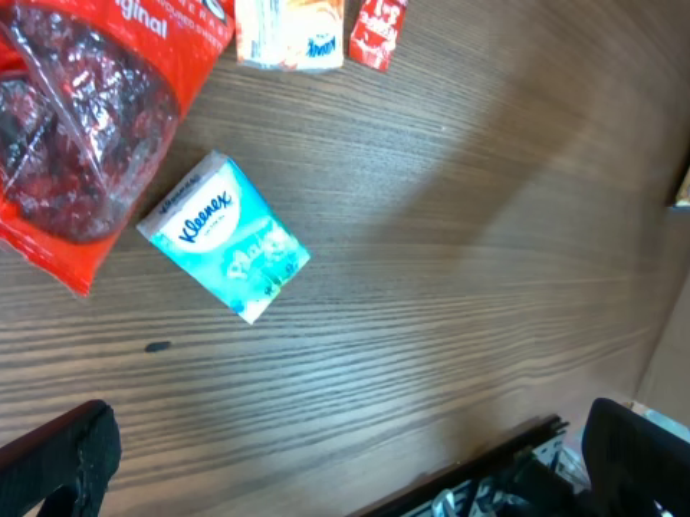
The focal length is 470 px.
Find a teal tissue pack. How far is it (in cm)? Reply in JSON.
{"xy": [214, 229], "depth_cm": 21.1}
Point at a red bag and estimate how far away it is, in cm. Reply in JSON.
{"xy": [45, 86], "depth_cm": 13.7}
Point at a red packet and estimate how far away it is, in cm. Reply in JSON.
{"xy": [377, 28], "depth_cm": 25.9}
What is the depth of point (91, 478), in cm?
8.7
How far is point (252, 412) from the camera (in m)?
0.306
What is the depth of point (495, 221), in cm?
40.8
